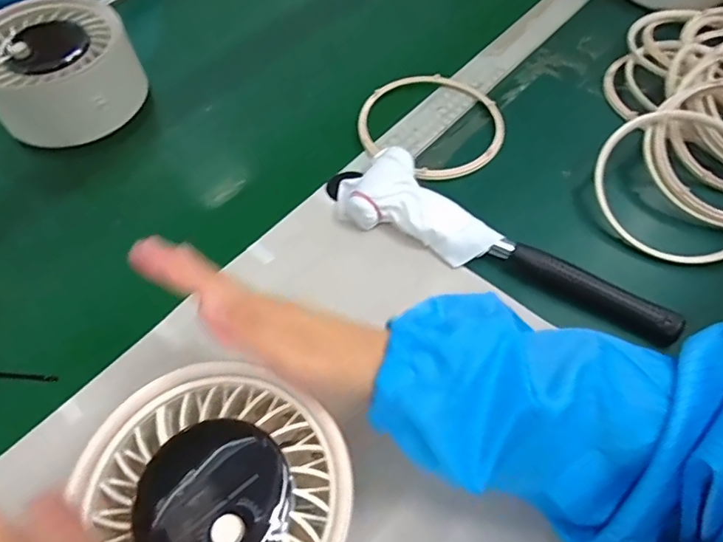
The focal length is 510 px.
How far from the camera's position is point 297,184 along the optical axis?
1072 millimetres

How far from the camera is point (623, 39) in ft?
1.79

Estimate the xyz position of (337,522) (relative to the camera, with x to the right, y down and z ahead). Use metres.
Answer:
(-0.012, 0.125, 0.253)

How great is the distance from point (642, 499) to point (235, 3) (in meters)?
0.95

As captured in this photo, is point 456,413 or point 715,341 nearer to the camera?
point 456,413

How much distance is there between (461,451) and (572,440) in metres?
0.06

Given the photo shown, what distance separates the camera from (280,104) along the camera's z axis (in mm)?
1012

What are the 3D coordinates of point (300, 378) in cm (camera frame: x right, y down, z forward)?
(-3.0, 5.2, 24.7)

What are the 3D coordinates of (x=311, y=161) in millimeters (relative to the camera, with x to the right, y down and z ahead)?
(-103, -226, 1054)

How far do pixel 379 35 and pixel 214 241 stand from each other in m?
0.51

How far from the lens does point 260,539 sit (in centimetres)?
24.8

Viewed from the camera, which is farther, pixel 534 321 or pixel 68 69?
pixel 68 69

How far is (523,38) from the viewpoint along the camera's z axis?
56.0 centimetres

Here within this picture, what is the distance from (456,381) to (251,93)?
2.924ft

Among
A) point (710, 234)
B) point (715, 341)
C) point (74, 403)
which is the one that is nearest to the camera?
point (715, 341)

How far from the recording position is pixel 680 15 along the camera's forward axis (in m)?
0.55

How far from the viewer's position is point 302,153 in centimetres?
105.2

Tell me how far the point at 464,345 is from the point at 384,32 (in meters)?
0.83

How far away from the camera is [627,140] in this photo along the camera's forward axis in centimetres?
45.5

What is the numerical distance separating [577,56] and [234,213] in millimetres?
710

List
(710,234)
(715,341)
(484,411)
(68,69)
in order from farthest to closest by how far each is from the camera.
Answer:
(68,69) > (710,234) > (715,341) > (484,411)

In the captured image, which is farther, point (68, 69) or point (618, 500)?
point (68, 69)

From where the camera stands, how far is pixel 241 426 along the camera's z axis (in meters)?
0.28
